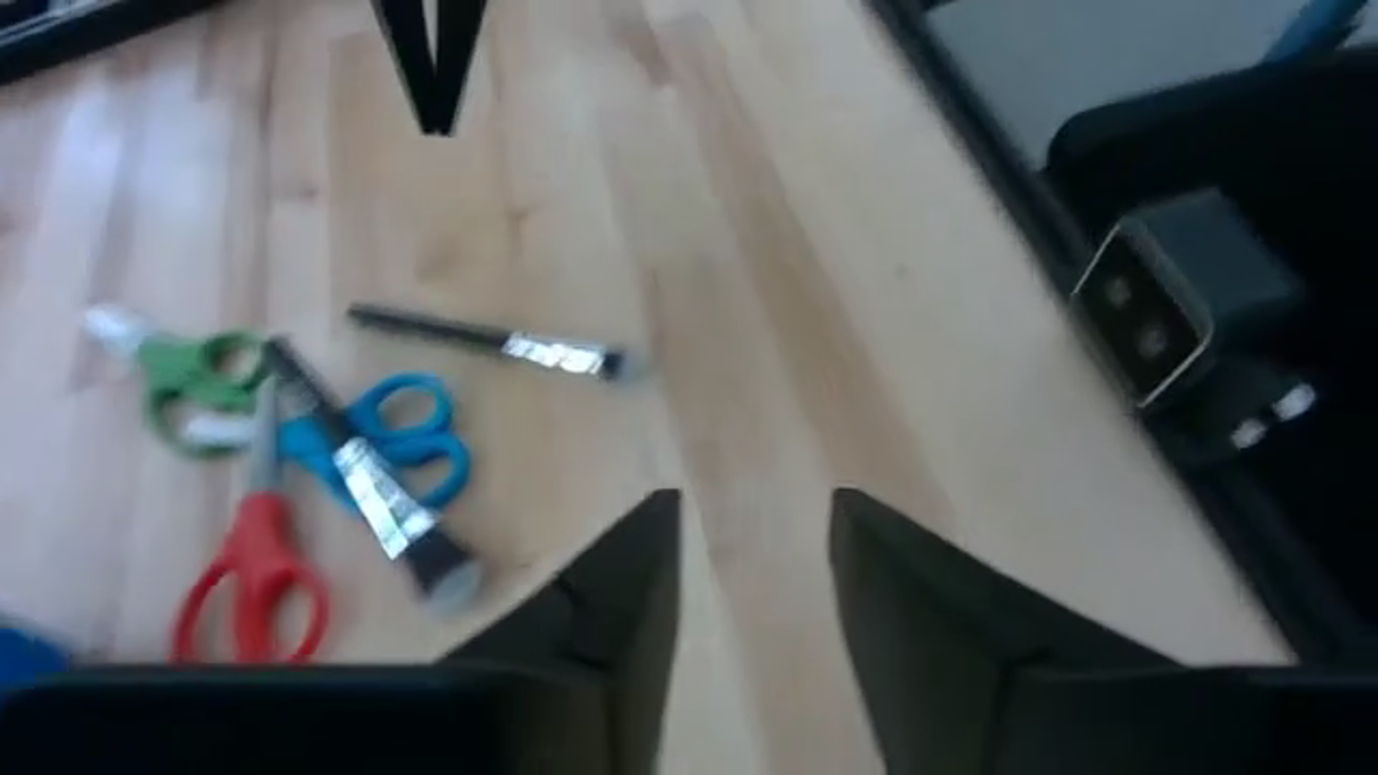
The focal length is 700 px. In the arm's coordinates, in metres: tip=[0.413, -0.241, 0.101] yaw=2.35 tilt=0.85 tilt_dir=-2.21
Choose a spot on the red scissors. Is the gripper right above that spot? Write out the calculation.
Red scissors: pixel (255, 558)
Going straight down, the gripper lands at: (797, 632)
Error right in the image ≈ -0.188 m
Error up in the image ≈ 0.029 m
Image right, in the arm's axes = (cos(yaw), sin(yaw)) = (cos(2.35), sin(2.35)) = (-0.703, 0.711)
Image up, in the arm's axes = (-sin(yaw), cos(yaw)) = (-0.711, -0.703)
Move = error right × image right + error up × image up = -0.188 × (-0.703, 0.711) + 0.029 × (-0.711, -0.703) = (0.112, -0.154) m
Target = tip + move = (0.413, -0.241) + (0.112, -0.154) = (0.525, -0.395) m
Length of the move = √(0.112² + (-0.154)²) = 0.190 m
Lined up (within 0.02 m)? 0.190 ≥ 0.02, so no
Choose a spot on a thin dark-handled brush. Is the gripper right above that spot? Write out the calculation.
Thin dark-handled brush: pixel (442, 562)
Going straight down, the gripper lands at: (797, 632)
Error right in the image ≈ -0.114 m
Error up in the image ≈ 0.024 m
Image right, in the arm's axes = (cos(yaw), sin(yaw)) = (cos(2.35), sin(2.35)) = (-0.703, 0.711)
Image up, in the arm's axes = (-sin(yaw), cos(yaw)) = (-0.711, -0.703)
Move = error right × image right + error up × image up = -0.114 × (-0.703, 0.711) + 0.024 × (-0.711, -0.703) = (0.063, -0.098) m
Target = tip + move = (0.413, -0.241) + (0.063, -0.098) = (0.476, -0.339) m
Length of the move = √(0.063² + (-0.098)²) = 0.117 m
Lined up (within 0.02 m)? 0.117 ≥ 0.02, so no
